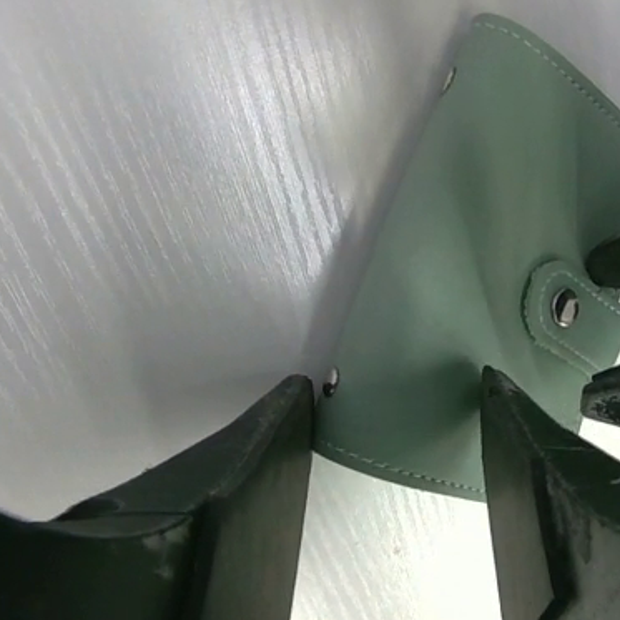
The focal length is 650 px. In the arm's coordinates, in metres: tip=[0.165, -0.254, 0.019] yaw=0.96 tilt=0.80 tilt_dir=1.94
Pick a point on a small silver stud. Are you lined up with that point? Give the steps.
Small silver stud: at (564, 303)
Going straight down, the gripper lands at: (393, 387)
Gap right in the image ≈ 0.046 m
Gap up in the image ≈ 0.015 m
Image right, in the arm's axes = (cos(yaw), sin(yaw)) = (cos(0.96), sin(0.96)) = (0.574, 0.819)
Image up, in the arm's axes = (-sin(yaw), cos(yaw)) = (-0.819, 0.574)
Move = gap right · image right + gap up · image up = 0.046 · (0.574, 0.819) + 0.015 · (-0.819, 0.574) = (0.014, 0.046) m
New position = tip + move = (0.165, -0.254) + (0.014, 0.046) = (0.179, -0.208) m
Length of the move = √(0.014² + 0.046²) = 0.048 m
Lined up (within 0.02 m)? 0.048 ≥ 0.02, so no
